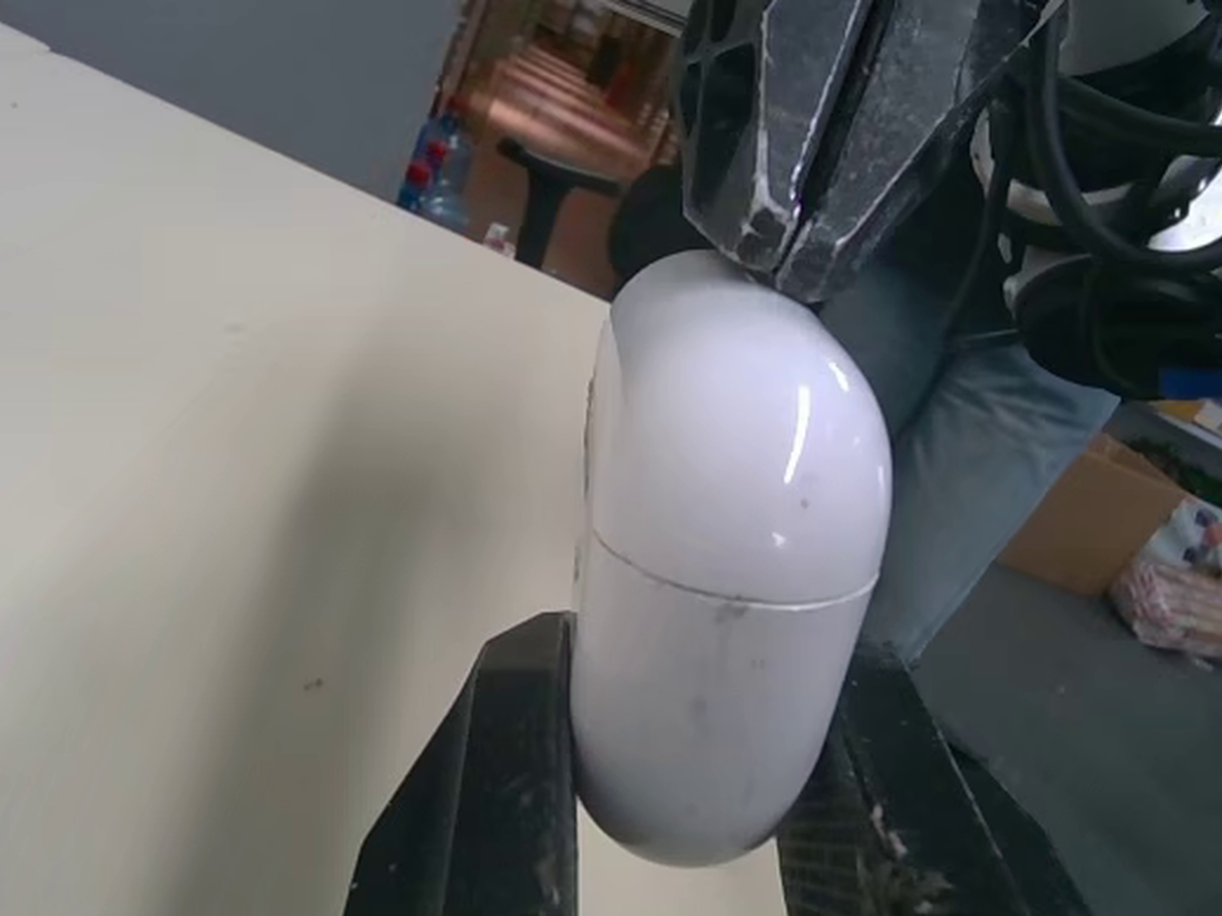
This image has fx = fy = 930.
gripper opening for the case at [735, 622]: 2.1 cm
